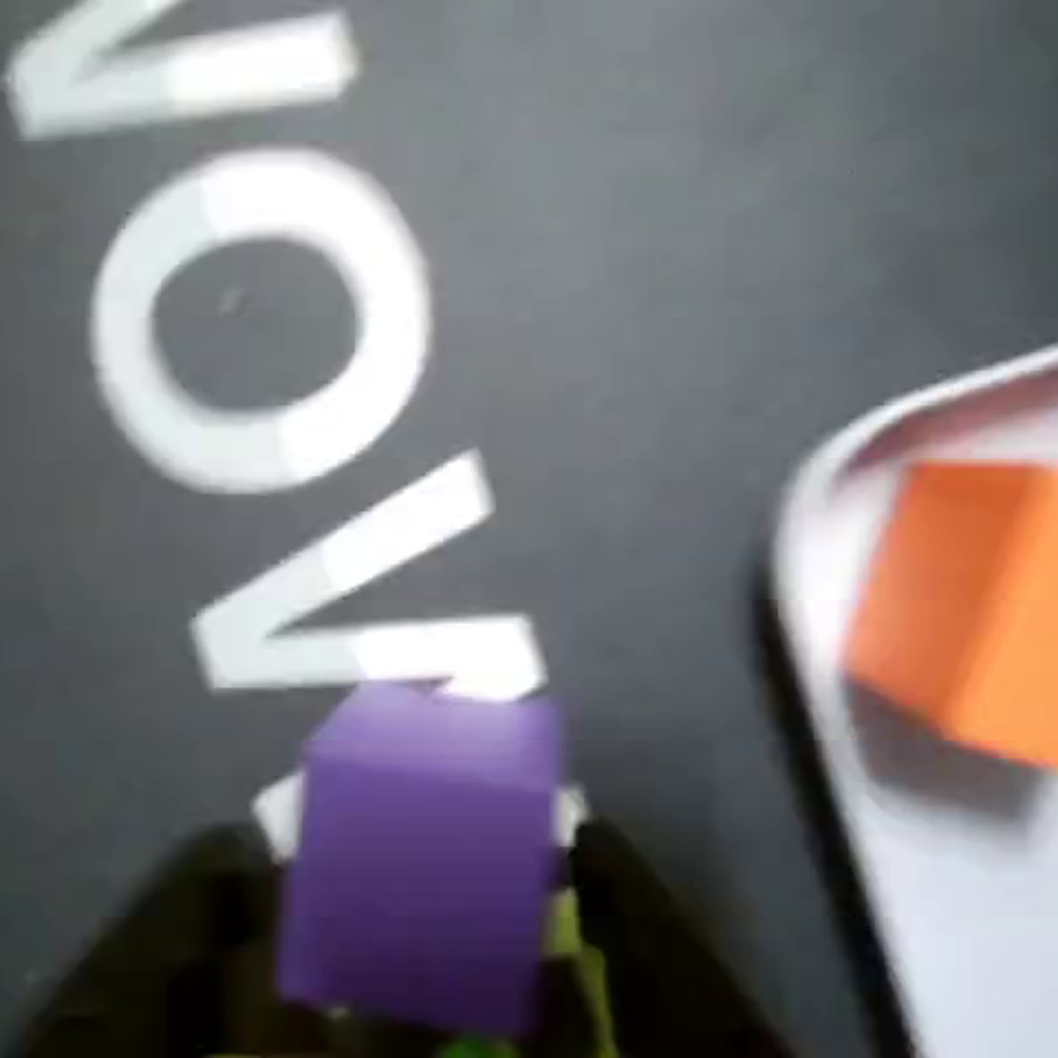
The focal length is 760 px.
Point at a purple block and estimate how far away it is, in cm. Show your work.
Location: (422, 869)
Edges: (300, 843), (550, 871)
Span in pixels = √((550 − 300)² + (871 − 843)²) = 252 px
Real span ≈ 2.2 cm
Depth = focal length × real span / span in pixels = 760 × 2.2 / 252 = 6.6 cm
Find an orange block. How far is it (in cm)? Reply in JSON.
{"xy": [1019, 622], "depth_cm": 6.3}
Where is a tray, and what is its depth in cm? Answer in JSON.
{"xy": [1023, 887], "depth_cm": 8.9}
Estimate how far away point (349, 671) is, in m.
0.092
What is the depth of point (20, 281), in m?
0.090
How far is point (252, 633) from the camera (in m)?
0.092
